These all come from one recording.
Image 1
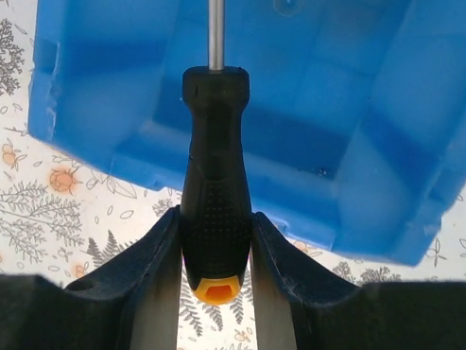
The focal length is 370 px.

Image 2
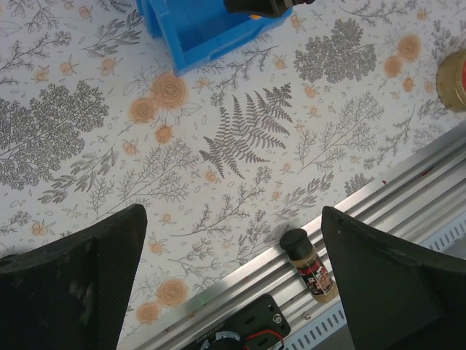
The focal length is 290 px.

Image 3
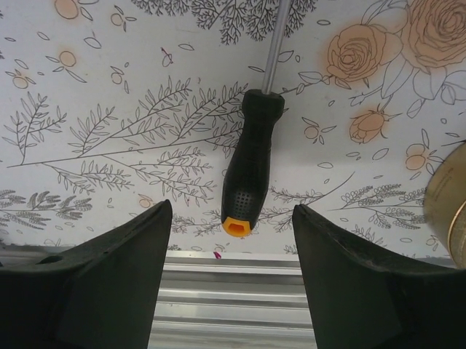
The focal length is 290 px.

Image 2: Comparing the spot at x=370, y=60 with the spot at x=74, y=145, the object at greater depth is the spot at x=370, y=60.
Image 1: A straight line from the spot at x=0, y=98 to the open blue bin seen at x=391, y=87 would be 26.0 cm long.
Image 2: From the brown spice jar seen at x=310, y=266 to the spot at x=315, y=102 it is 22.6 cm.
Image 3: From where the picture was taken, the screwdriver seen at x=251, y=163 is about 15.0 cm away.
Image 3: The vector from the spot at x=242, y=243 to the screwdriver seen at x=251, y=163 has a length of 8.0 cm.
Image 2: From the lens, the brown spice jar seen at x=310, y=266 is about 38.1 cm away.
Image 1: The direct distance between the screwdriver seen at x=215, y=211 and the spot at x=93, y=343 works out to 7.3 cm.
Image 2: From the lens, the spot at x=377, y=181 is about 43.6 cm away.
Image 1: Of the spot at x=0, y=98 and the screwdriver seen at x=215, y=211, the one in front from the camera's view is the screwdriver seen at x=215, y=211.
